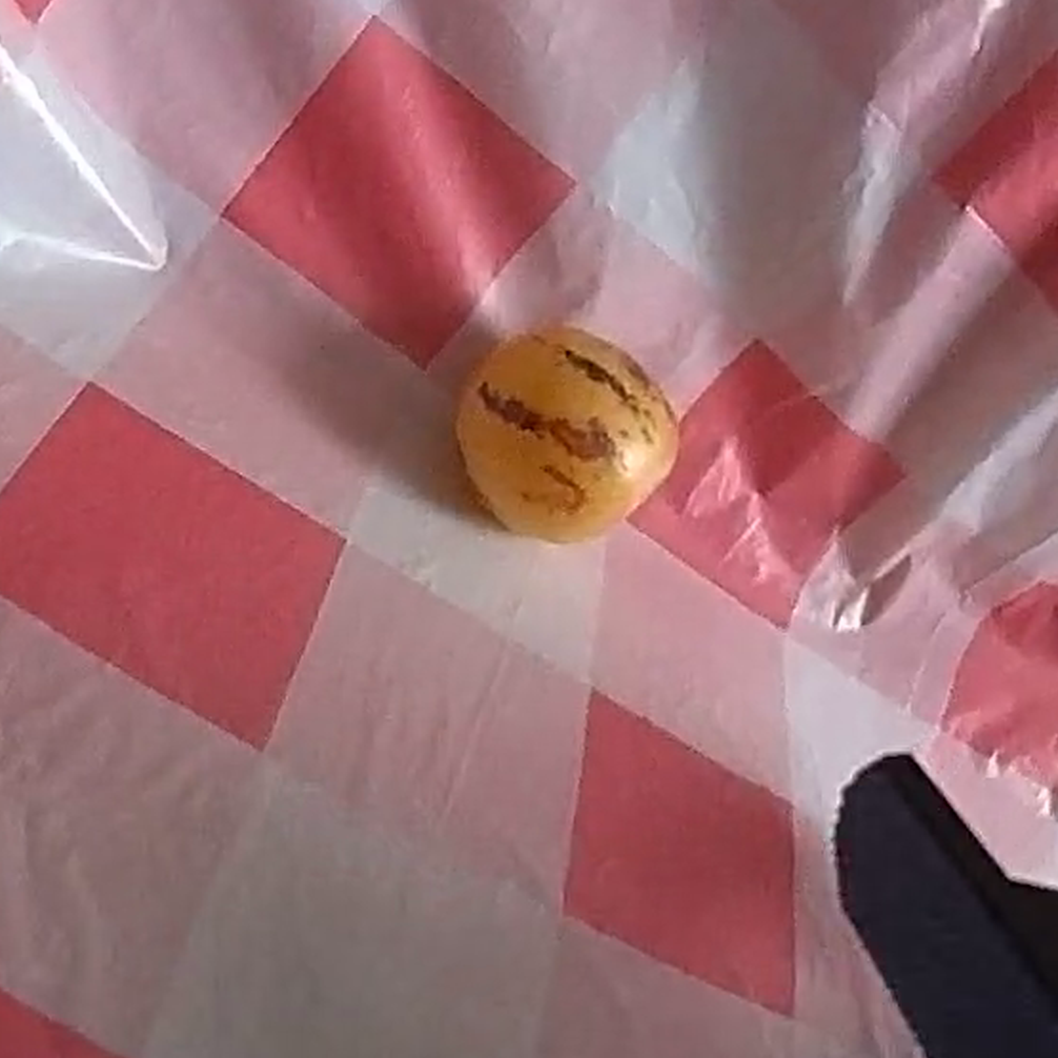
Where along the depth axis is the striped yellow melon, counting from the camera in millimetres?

229 millimeters

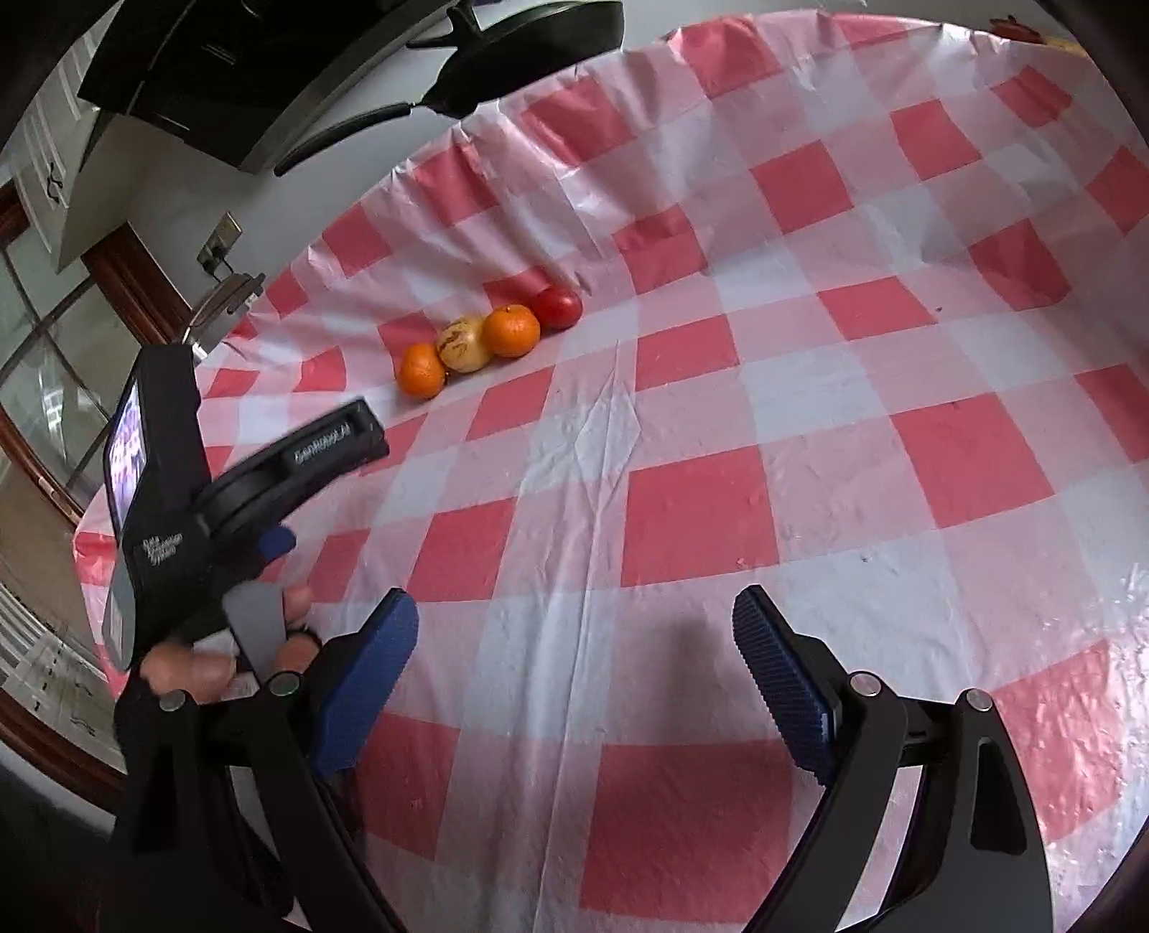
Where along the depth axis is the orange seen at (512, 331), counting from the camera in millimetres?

300 millimeters

